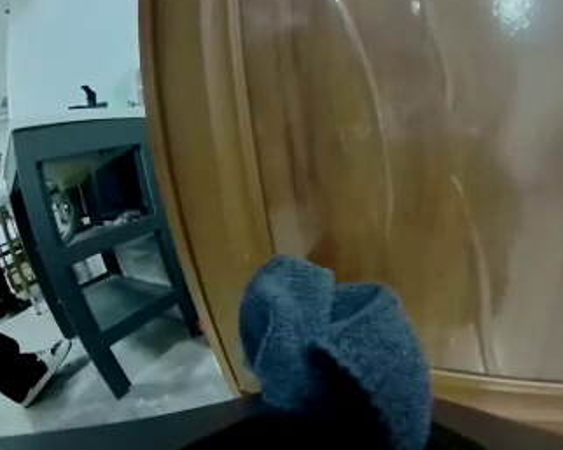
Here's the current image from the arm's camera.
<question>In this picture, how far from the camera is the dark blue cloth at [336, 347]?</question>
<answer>The depth is 6.7 cm.</answer>
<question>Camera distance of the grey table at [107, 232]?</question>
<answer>About 72.5 cm from the camera.</answer>
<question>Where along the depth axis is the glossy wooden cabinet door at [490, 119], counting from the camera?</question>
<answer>6.0 cm from the camera.</answer>
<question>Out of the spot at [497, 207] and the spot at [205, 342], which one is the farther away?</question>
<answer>I'd go with the spot at [205, 342].</answer>
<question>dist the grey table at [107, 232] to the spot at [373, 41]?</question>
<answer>83.8 cm</answer>
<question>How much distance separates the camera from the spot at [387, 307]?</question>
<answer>Looks like 7.6 cm.</answer>
